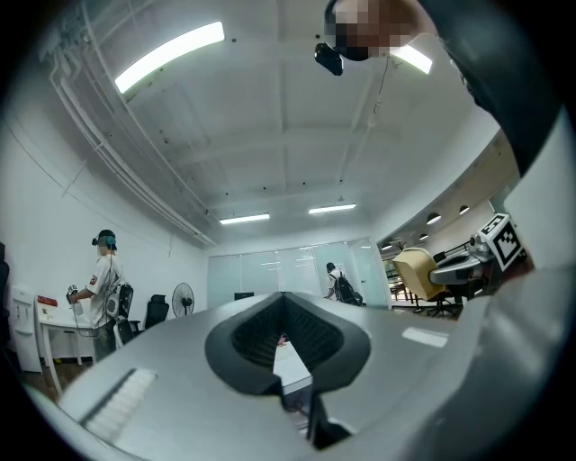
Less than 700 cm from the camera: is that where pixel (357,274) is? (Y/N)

Y

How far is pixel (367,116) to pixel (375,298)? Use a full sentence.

The real-world distance between pixel (367,116) and pixel (375,298) is approximately 5.241 m.

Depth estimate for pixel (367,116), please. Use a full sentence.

From where the picture was taken, pixel (367,116) is about 2.109 m away.

